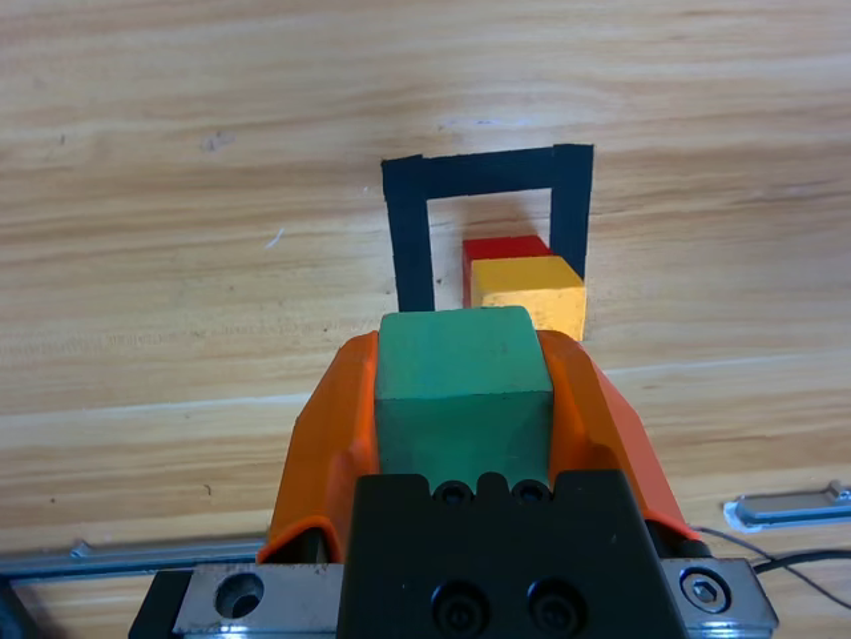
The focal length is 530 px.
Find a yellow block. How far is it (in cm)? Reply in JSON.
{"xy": [541, 285], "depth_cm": 20.1}
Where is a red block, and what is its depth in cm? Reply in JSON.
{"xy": [527, 245], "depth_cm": 25.8}
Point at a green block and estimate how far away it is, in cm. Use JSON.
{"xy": [462, 382], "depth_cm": 12.0}
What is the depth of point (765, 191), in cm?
26.3
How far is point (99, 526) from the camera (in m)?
0.355
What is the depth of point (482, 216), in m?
0.265
